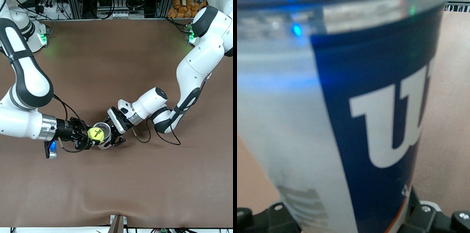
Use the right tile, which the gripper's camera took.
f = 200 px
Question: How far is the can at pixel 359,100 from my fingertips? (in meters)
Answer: 0.119 m

